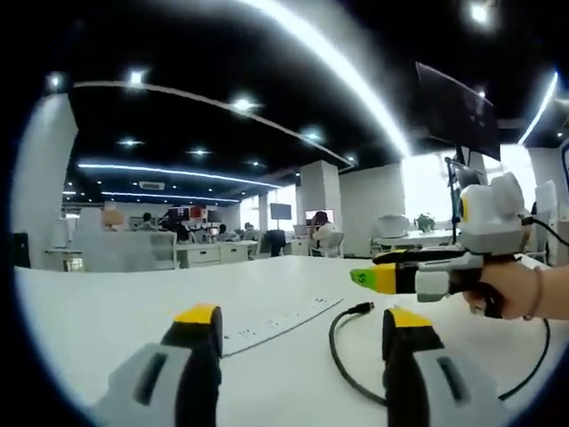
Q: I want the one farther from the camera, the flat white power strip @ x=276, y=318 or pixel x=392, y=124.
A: Pixel x=392, y=124 sits farther back.
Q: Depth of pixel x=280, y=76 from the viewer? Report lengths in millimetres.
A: The camera is 2027 millimetres from pixel x=280, y=76.
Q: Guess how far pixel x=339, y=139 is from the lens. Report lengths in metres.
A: Somewhere near 3.83 metres.
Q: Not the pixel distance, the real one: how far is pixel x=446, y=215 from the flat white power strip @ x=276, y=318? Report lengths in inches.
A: Just about 194 inches.
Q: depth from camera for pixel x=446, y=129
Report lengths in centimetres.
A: Maybe 52 centimetres.
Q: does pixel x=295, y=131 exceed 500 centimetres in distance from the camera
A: no
